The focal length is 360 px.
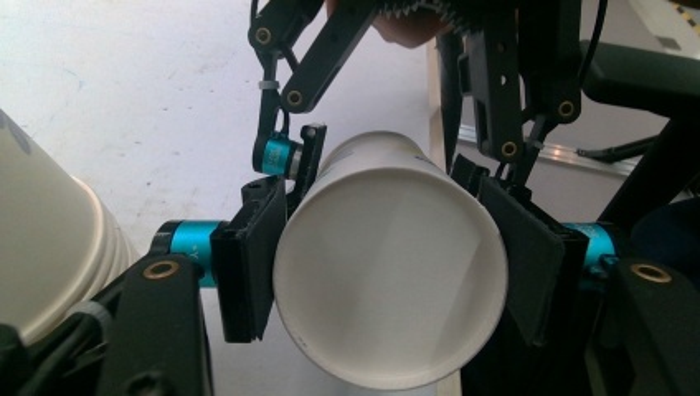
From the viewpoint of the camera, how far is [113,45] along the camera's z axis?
350 mm

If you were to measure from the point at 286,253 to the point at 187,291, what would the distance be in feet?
0.079

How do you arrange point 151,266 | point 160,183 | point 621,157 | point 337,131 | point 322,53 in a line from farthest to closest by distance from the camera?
point 621,157 → point 337,131 → point 160,183 → point 322,53 → point 151,266

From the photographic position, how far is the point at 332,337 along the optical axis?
8.4 centimetres

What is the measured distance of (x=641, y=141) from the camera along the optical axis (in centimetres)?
116.9

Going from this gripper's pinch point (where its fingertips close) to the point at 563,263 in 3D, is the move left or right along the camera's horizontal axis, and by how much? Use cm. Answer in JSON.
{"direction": "right", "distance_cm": 3.4}

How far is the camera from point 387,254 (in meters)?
0.082

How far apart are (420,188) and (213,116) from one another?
0.263 metres

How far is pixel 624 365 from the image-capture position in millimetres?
65

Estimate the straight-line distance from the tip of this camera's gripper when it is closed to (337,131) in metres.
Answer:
0.198

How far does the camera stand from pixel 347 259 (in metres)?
0.082

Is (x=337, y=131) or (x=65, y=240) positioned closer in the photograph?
(x=65, y=240)

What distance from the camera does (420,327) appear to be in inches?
3.31

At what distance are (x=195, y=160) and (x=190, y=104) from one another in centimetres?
6.8

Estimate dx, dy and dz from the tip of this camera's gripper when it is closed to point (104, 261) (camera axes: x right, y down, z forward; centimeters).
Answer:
(-8.9, 1.3, 0.1)

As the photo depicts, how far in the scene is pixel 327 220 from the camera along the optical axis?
0.264 feet

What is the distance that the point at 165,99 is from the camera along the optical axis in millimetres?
306

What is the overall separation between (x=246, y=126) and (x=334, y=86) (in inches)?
3.76

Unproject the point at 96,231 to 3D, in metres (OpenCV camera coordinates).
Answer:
(-0.080, 0.011, 0.112)

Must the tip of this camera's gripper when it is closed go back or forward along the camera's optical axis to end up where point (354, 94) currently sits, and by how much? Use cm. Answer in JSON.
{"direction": "forward", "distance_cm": 22.2}

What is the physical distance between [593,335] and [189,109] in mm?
312

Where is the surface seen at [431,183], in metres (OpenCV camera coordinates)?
(0.018, -0.003, 0.079)

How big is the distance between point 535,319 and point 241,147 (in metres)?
0.246

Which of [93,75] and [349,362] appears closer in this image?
[349,362]

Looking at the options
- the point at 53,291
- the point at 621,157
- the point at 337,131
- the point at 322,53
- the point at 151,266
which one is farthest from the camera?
the point at 621,157

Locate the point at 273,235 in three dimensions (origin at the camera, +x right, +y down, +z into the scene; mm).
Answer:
(-19, 9, 90)
